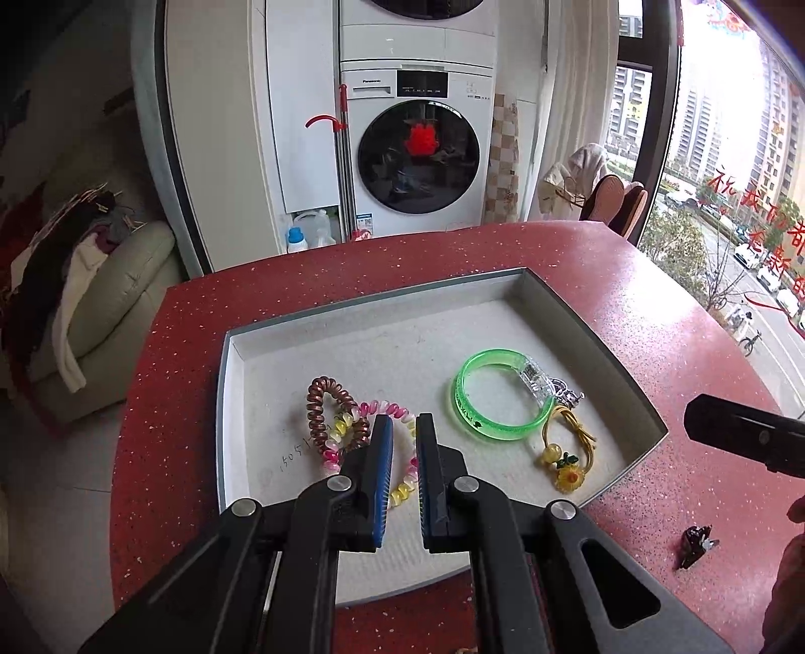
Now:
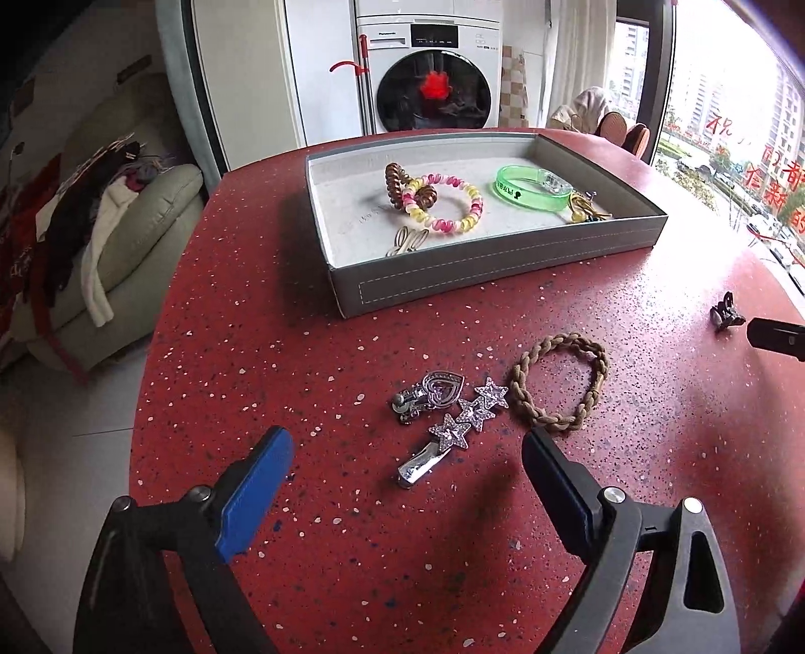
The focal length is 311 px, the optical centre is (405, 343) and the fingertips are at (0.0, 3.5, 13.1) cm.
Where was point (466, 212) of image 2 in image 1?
[404, 466]
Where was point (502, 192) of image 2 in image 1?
[460, 413]
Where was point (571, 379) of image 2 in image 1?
out of view
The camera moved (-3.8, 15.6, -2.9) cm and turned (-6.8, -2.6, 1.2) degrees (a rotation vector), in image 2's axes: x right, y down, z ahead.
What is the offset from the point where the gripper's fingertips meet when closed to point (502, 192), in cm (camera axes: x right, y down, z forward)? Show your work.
Same point in image 1: (460, 413)
Lens distortion: too large to triangulate
Depth by eye: about 24.4 cm
Right of the camera: about 8.6 cm
Down from the camera: about -13.5 cm
Offset = (right, down, depth) - fingertips = (8.6, -13.5, 24.4) - (0.0, 3.5, 13.1) = (8.6, -17.0, 11.3) cm
Would closing now pinch that exact spot? no
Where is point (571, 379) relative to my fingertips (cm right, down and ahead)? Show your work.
Same point in image 1: out of view, so can't triangulate
Depth by eye: about 14.1 cm
Right of the camera: about 8.4 cm
Down from the camera: about 1.8 cm
Offset = (right, down, depth) - fingertips = (8.4, 1.8, 14.1) - (0.0, 3.5, 13.1) = (8.4, -1.7, 1.0) cm
Would closing now pinch that exact spot? no
